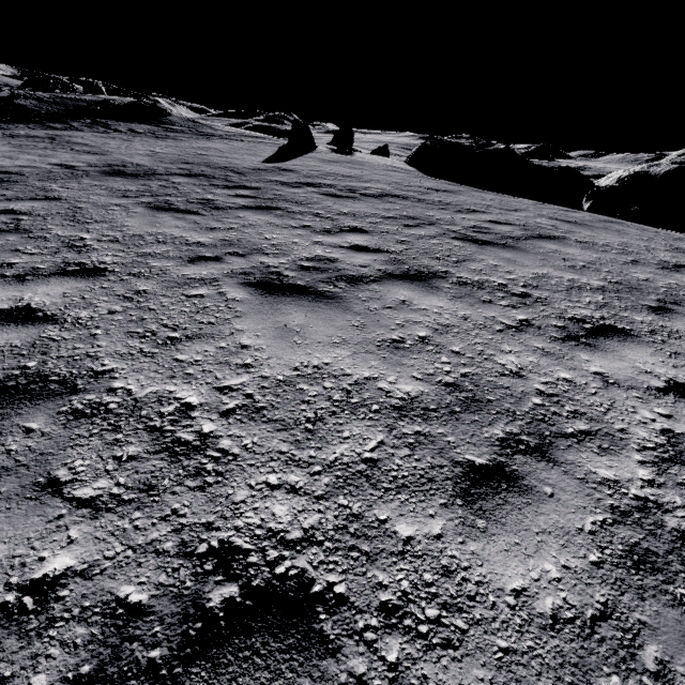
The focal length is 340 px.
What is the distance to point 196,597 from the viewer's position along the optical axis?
137 cm

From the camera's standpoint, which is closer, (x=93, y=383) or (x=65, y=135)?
(x=93, y=383)

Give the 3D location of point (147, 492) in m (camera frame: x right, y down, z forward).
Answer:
(-0.99, 0.76, 1.73)

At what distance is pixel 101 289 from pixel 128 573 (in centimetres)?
307

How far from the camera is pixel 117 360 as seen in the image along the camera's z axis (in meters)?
2.60

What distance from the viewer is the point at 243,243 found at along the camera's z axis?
16.9ft

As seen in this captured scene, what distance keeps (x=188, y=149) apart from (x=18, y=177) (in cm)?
756

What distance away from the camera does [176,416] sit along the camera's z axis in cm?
217

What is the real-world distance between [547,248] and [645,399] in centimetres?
433

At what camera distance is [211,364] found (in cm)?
265

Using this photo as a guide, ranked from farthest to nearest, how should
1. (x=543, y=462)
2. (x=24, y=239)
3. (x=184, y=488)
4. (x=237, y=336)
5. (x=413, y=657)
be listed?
(x=24, y=239), (x=237, y=336), (x=543, y=462), (x=184, y=488), (x=413, y=657)

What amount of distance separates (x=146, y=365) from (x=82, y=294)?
5.11 ft

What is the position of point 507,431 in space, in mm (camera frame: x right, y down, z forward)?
(1100, 594, 2277)

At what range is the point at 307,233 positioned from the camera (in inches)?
229

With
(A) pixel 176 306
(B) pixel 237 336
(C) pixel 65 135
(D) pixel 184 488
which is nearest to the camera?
(D) pixel 184 488

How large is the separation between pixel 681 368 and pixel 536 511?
2553 millimetres

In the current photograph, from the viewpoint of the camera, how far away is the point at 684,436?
2.38 metres

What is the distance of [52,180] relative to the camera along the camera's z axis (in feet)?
25.8

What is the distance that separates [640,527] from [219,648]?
6.78 feet

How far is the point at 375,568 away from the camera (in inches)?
59.6

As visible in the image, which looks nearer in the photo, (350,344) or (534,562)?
(534,562)

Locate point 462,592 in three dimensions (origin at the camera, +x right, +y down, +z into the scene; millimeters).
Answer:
(514, 1067, 1462)

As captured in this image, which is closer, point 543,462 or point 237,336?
point 543,462
